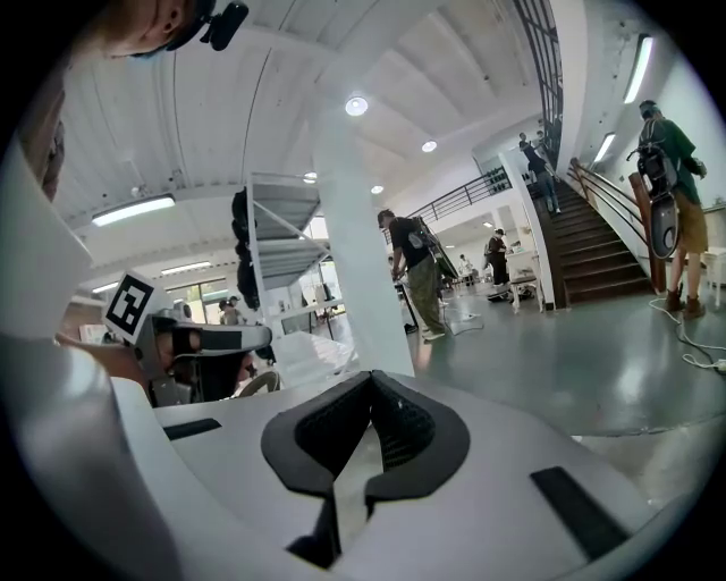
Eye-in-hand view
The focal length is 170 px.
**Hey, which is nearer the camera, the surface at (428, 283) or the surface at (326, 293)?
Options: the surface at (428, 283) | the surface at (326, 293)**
the surface at (428, 283)

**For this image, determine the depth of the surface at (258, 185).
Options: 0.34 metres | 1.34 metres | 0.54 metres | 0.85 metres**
0.85 metres

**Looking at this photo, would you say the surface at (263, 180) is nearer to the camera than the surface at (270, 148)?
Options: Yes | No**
Yes

